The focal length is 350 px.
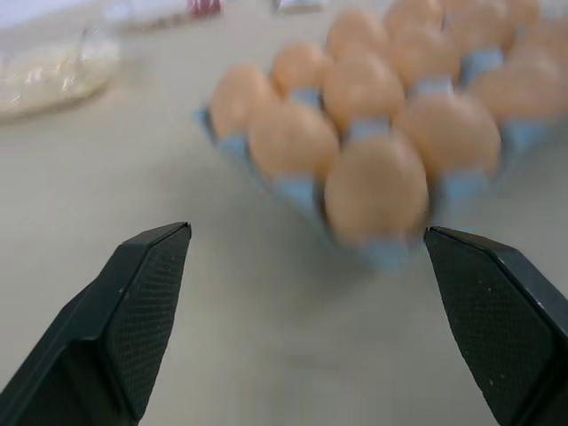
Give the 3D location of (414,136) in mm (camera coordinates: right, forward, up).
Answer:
(51, 138, 31)

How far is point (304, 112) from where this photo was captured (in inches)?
6.03

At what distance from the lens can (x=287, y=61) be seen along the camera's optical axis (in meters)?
0.187

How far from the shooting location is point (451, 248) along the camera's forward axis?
0.087m

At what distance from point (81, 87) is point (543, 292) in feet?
1.155

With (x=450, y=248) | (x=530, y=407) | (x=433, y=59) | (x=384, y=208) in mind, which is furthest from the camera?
(x=433, y=59)

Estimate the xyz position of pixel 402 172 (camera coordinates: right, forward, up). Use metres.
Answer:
(0.041, 0.122, 0.015)

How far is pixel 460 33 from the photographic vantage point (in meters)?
0.202

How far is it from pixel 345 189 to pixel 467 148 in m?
0.052

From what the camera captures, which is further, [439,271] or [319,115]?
[319,115]

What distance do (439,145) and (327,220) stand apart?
52mm

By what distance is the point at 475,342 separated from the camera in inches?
3.00

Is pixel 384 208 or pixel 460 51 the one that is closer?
pixel 384 208

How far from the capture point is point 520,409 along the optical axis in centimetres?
6.2

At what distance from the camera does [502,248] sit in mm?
74

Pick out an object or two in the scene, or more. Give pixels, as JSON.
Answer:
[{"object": "egg carton", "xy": [366, 129]}]

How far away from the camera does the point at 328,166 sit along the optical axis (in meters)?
0.151

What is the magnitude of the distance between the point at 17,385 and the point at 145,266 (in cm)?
2.7
